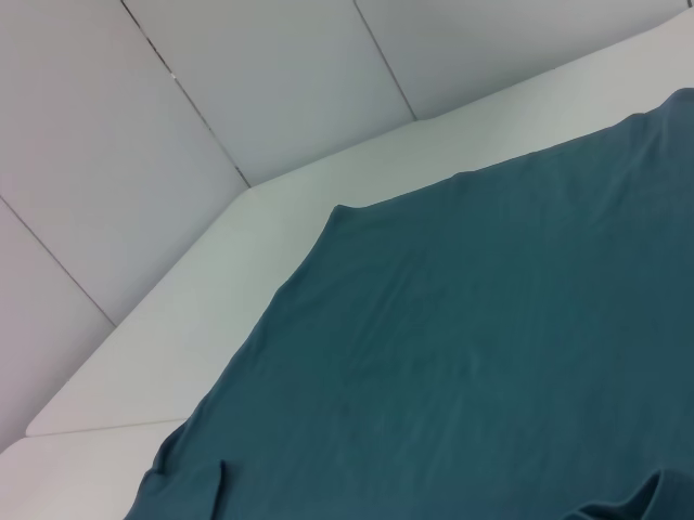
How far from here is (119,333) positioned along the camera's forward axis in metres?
0.974

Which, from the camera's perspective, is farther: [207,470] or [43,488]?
[43,488]

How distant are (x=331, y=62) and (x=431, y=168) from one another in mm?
306

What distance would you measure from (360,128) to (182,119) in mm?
331

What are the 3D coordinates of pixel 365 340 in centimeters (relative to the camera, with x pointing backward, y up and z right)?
(-57.8, -6.9, 1.1)

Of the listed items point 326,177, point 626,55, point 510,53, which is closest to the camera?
point 626,55

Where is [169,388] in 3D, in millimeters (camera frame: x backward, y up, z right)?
(-717, -137, -199)

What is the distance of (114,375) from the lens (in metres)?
0.844

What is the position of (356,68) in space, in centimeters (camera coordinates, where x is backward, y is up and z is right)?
(-101.9, 30.0, 0.5)

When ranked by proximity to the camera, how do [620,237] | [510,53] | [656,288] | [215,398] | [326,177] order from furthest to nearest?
1. [326,177]
2. [510,53]
3. [215,398]
4. [620,237]
5. [656,288]

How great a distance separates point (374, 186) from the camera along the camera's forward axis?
2.914 feet

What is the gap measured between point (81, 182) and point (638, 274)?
83.8cm

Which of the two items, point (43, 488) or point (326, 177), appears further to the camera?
point (326, 177)

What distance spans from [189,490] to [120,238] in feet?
2.038

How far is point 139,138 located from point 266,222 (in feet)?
0.909

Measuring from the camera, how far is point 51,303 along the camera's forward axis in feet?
3.130

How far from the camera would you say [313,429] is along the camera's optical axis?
0.512m

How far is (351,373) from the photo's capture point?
0.548 m

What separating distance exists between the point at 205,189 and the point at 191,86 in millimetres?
181

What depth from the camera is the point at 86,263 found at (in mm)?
1004

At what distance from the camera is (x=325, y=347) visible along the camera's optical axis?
0.607 meters

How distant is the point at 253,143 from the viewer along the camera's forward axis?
1193 mm

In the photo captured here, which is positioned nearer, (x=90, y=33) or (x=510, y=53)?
(x=510, y=53)
